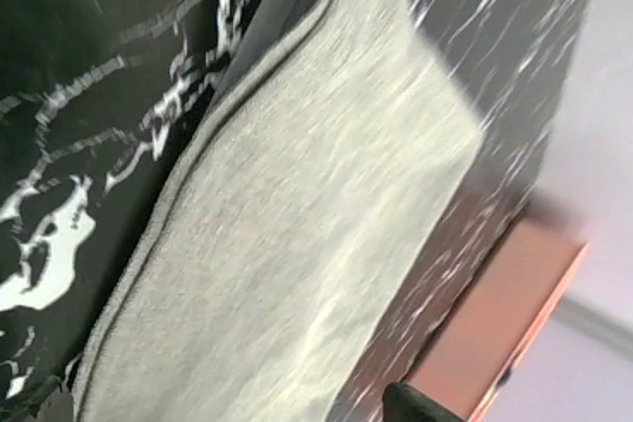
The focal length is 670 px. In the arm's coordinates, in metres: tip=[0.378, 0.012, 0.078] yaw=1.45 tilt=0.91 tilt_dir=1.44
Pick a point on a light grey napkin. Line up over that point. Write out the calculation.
Light grey napkin: pixel (311, 186)
Going straight down, the gripper lands at: (34, 257)
Offset right in the image ≈ 0.119 m
Offset up in the image ≈ -0.047 m (measured in the arm's xy plane; from this camera angle, the point appears above the landing spot)
Image right, in the arm's axes = (cos(yaw), sin(yaw)) = (cos(1.45), sin(1.45)) = (0.121, 0.993)
Image up, in the arm's axes = (-sin(yaw), cos(yaw)) = (-0.993, 0.121)
Move = offset right × image right + offset up × image up = 0.119 × (0.121, 0.993) + (-0.047) × (-0.993, 0.121) = (0.061, 0.112) m
New position = tip + move = (0.378, 0.012) + (0.061, 0.112) = (0.439, 0.124) m
Length of the move = √(0.061² + 0.112²) = 0.128 m
Lined up already (within 0.02 m)? 0.128 ≥ 0.02, so no
